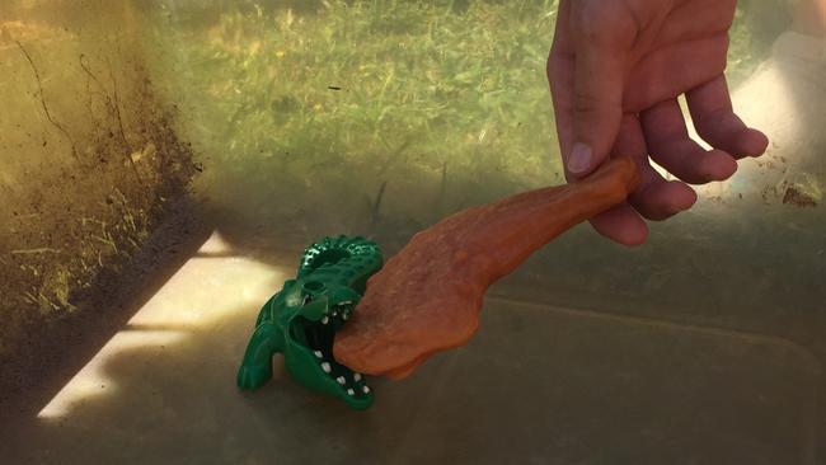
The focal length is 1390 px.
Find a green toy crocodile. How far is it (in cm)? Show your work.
Position in the image: (314, 320)
Edge pixels: (292, 375), (350, 238)
Size in pixels = sqrt((350 - 292)^2 + (375 - 238)^2) = 149 px
Actual size: about 6.3 cm
Distance = focal length * actual size / size in pixels = 1390 * 6.3 / 149 = 58.8 cm
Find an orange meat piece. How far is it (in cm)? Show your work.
Position in the image: (463, 272)
Edge pixels: (338, 361), (625, 158)
Size in pixels = sqrt((625 - 338)^2 + (361 - 158)^2) = 352 px
Actual size: about 13.4 cm
Distance = focal length * actual size / size in pixels = 1390 * 13.4 / 352 = 52.9 cm
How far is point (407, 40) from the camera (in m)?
0.717
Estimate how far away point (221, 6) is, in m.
0.728
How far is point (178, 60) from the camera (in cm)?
73.1
